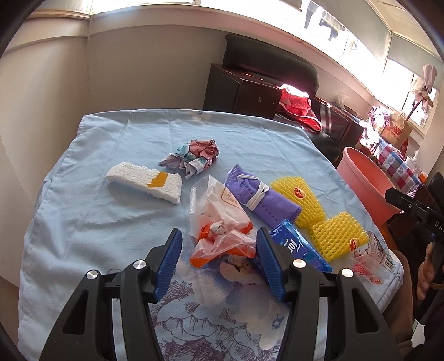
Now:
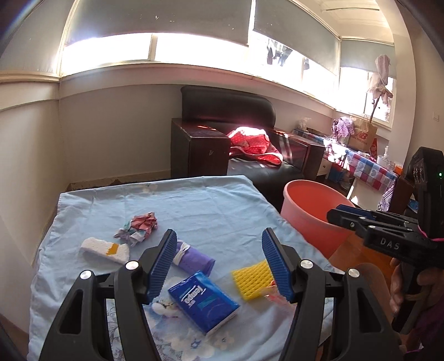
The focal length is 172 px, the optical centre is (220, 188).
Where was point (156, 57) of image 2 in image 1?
[201, 2]
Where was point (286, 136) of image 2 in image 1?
[329, 106]
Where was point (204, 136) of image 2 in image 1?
[256, 82]
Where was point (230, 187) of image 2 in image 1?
[289, 135]
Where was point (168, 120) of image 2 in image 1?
[207, 66]
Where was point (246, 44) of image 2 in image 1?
[299, 9]
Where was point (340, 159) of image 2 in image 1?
[372, 145]
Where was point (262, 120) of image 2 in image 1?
[305, 84]
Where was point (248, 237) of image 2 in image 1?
[317, 190]
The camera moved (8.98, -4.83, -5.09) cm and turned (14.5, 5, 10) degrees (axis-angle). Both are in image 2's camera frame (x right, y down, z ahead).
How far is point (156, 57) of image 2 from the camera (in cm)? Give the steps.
Match in image 1: (201, 2)
Lens distortion: too large to triangulate
Depth by eye ≈ 95.7 cm
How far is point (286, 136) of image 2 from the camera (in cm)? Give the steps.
Match in image 1: (329, 106)
Lens distortion: too large to triangulate
Depth by eye ≈ 110.7 cm
